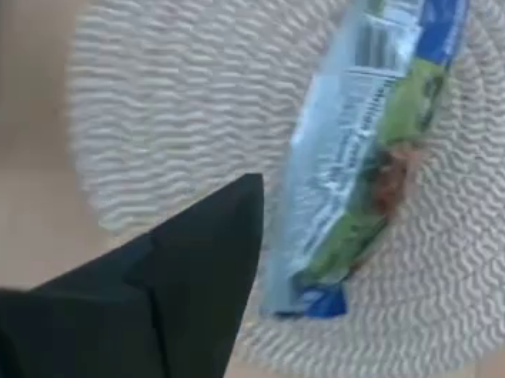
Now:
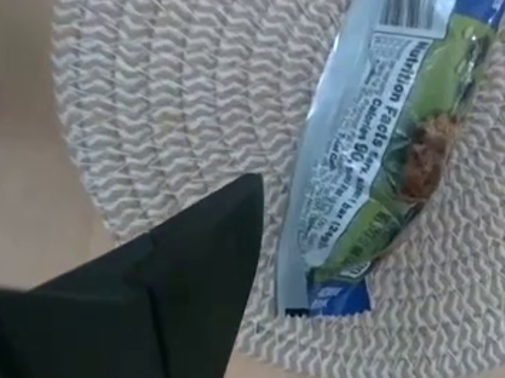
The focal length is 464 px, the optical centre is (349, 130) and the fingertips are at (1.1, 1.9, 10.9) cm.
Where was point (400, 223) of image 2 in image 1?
[370, 233]
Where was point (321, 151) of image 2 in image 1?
[303, 174]
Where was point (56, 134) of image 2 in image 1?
[69, 164]
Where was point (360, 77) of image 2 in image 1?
[335, 110]
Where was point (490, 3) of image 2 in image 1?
[443, 48]
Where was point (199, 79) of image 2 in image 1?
[197, 113]
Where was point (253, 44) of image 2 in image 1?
[243, 83]
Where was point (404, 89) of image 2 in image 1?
[373, 120]
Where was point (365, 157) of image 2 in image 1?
[341, 178]
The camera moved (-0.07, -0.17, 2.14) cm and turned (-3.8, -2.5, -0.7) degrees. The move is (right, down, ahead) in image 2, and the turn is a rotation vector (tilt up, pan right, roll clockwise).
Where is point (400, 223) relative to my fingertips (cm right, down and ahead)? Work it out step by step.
Match in image 1: (370, 233)
Lens distortion: small
Without the rotation = (370, 233) rotated by (3.8, 2.5, 0.7) degrees = (389, 202)
Shift in y = 202 - 223 = -21 px
Pixels from centre = 202 - 130 = 72 px
Depth = (focal length * move down - pixels from centre * move ahead) / shift = (464 * (-0.17) - 72 * 2.14) / (-21) = (-78.88 - 154.08) / (-21) = -232.96 / (-21) = 11.1 cm
Right of the camera = (x - centre x) * depth / focal length = (400 - 349) * 11.1 / 464 = 1.2 cm
Down from the camera = (y - centre y) * depth / focal length = (223 - 130) * 11.1 / 464 = 2.2 cm
From the fingertips = (right, down, depth) - fingertips = (1.2, 2.2, 11.1) - (1.1, 1.9, 10.9) = (0.1, 0.3, 0.2) cm
Between the fingers? yes
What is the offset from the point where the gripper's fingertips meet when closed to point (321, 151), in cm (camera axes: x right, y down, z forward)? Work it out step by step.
Match in image 1: (303, 174)
Lens distortion: small
Without the rotation = (303, 174) rotated by (3.8, 2.5, 0.7) degrees = (323, 143)
Shift in y = 143 - 151 = -8 px, too small to triangulate
Depth ~ 12.3 cm
Right of the camera = (x - centre x) * depth / focal length = (321 - 349) * 12.3 / 464 = -0.7 cm
Down from the camera = (y - centre y) * depth / focal length = (151 - 130) * 12.3 / 464 = 0.6 cm
From the fingertips = (right, down, depth) - fingertips = (-0.7, 0.6, 12.3) - (1.1, 1.9, 10.9) = (-1.8, -1.3, 1.4) cm
Between the fingers? no
